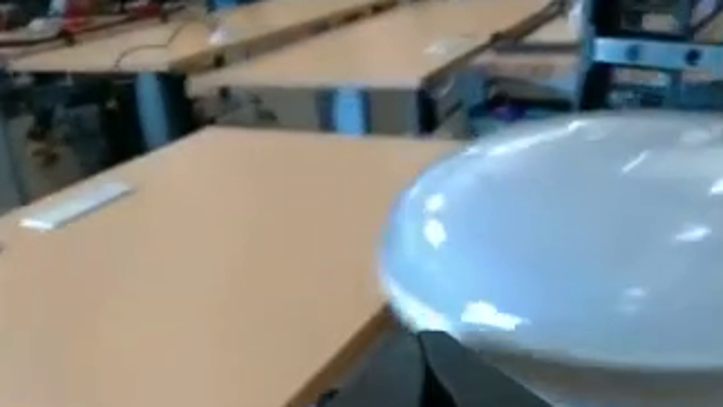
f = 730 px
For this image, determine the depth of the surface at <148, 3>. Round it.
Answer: Around 12 feet
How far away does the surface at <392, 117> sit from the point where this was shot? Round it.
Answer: Around 7 feet
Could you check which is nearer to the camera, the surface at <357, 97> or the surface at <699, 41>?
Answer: The surface at <699, 41>
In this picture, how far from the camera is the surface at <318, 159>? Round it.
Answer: Around 4 feet
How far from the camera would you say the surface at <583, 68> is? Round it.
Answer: Around 1 foot
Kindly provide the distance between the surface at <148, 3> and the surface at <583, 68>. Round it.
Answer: Around 12 feet
